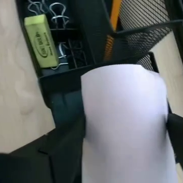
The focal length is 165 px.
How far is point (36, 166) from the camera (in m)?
0.05
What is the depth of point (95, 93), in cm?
9.8
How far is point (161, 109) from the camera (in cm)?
9.9
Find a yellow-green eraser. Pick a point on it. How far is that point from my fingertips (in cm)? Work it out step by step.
Where the fingertips would meet: at (125, 120), depth ≈ 10.9 cm
Yellow-green eraser: at (40, 41), depth ≈ 15.8 cm
Ahead = object depth − fingertip depth = 15.8 − 10.9 = 4.9 cm
Right of the fingertips ≈ -7.7 cm
Down from the fingertips ≈ -6.8 cm
Straight-line distance = √(ahead² + right² + down²) = √(4.9² + (-7.7)² + (-6.8)²) = 11.4 cm
